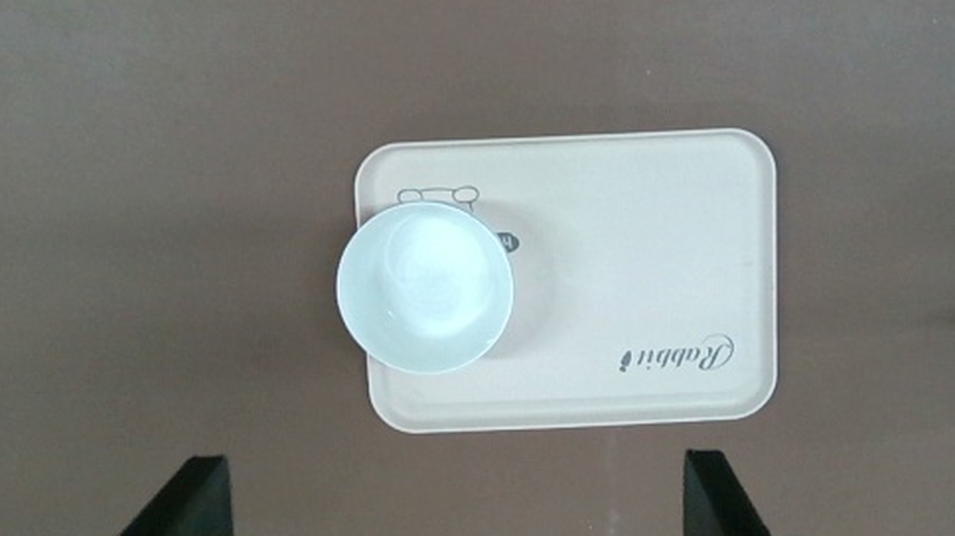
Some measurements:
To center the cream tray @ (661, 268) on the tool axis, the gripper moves 123 millimeters right and 41 millimeters down.
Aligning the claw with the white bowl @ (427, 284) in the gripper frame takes 50 millimeters left and 49 millimeters down.
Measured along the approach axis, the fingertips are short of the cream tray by 402 millimeters.
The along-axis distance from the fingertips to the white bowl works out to 387 millimeters.
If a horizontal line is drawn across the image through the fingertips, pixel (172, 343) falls above it.
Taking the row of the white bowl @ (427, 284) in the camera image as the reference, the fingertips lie below it.
